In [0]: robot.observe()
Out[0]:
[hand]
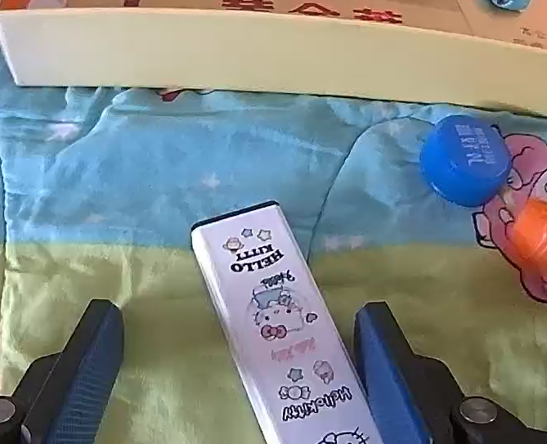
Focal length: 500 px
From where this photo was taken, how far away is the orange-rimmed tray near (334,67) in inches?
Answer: 6.3 inches
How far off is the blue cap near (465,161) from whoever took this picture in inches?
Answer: 5.9 inches
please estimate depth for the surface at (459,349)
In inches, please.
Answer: 5.1 inches
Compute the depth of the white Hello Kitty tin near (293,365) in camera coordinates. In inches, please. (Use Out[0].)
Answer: 4.5 inches
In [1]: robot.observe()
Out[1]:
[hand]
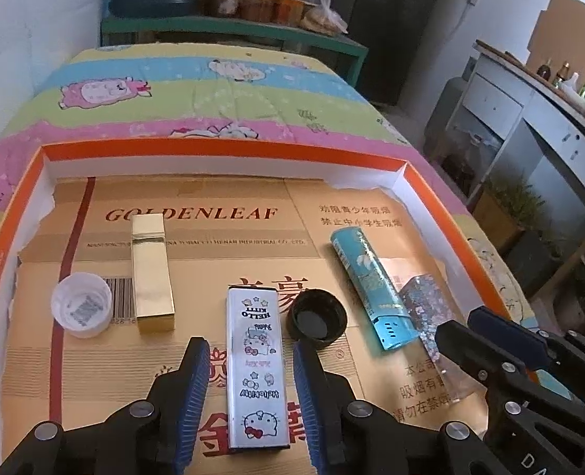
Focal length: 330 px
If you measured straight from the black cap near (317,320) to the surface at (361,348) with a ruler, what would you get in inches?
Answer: 1.2 inches
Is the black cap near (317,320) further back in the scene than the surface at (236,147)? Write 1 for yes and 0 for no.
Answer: 0
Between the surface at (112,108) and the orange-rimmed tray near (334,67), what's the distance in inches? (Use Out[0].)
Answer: 2.9 inches
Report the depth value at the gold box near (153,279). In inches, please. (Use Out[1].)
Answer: 5.4 inches
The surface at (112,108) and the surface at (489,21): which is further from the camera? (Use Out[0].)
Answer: The surface at (489,21)
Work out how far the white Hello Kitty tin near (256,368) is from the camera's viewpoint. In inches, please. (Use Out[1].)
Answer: 5.2 inches
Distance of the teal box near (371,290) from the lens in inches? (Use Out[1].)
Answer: 7.3 inches
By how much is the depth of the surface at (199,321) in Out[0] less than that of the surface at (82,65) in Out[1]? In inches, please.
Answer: 10.0 inches
